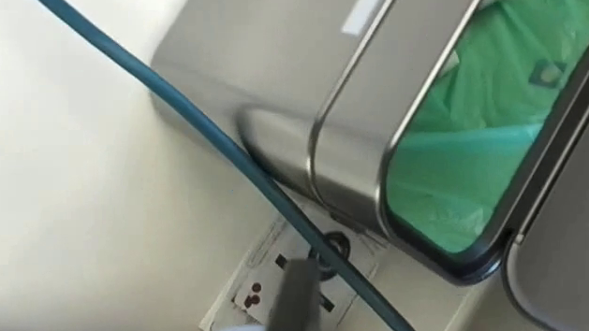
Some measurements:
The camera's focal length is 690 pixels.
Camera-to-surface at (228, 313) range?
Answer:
About 50.8 centimeters
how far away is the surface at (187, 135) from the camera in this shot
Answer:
About 44.7 centimeters
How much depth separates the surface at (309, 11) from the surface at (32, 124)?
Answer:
About 5.6 centimeters
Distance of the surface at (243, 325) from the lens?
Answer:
About 50.4 centimeters
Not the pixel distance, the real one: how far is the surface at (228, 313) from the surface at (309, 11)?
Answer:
About 25.2 centimeters
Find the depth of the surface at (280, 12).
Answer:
About 36.3 centimeters
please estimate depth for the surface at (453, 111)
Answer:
About 39.8 centimeters
